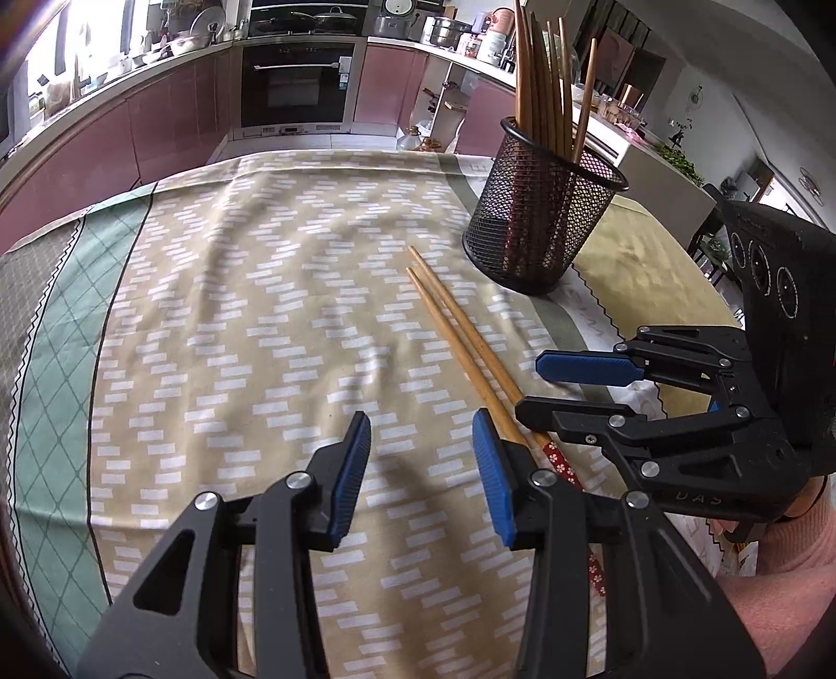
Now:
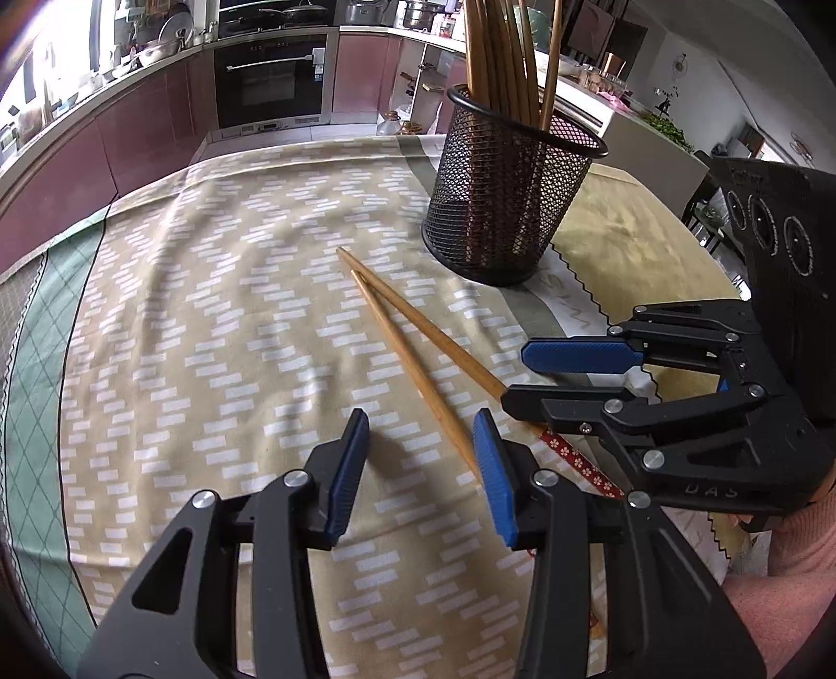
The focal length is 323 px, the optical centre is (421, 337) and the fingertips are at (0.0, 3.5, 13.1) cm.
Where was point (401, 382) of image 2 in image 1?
[450, 366]
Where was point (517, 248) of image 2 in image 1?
[547, 262]
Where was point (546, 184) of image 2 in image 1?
[573, 211]
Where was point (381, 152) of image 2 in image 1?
[423, 167]
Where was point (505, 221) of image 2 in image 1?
[539, 238]
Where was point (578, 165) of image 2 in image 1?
[603, 196]
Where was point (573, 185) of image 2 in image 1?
[597, 213]
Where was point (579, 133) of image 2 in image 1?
[604, 168]
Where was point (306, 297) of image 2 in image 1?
[365, 287]
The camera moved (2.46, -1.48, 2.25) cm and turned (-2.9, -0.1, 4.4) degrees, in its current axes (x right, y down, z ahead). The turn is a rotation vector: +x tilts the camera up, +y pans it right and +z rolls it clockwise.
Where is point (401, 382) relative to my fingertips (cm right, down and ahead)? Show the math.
Same point in image 1: (450, 366)
Lens distortion: small
Corrected for the turn = (450, 366) rotated by (2.9, 0.1, -4.4) degrees = (452, 347)
Disparity in x = 452 - 401 = 51 px
Pixels from centre = 452 - 421 = 31 px
Depth = (focal length * move right - pixels from centre * move ahead) / disparity = (323 * 2.46 - 31 * 2.25) / 51 = (794.58 - 69.75) / 51 = 724.83 / 51 = 14.2 cm
Right of the camera = (x - centre x) * depth / focal length = (401 - 421) * 14.2 / 323 = -0.9 cm
Down from the camera = (y - centre y) * depth / focal length = (382 - 337) * 14.2 / 323 = 2.0 cm
Offset = (right, down, depth) - fingertips = (-0.9, 2.0, 14.2) - (0.0, 3.5, 13.1) = (-0.9, -1.5, 1.1) cm
Is that point where the fingertips would close? no
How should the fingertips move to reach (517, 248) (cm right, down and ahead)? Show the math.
Same point in image 1: (547, 262)
Lens distortion: too large to triangulate
Depth by eye ≈ 16.7 cm
Right of the camera ≈ 5.3 cm
Down from the camera ≈ -4.9 cm
Offset = (right, down, depth) - fingertips = (5.3, -4.9, 16.7) - (0.0, 3.5, 13.1) = (5.3, -8.4, 3.6) cm
Is that point where the fingertips would close? no
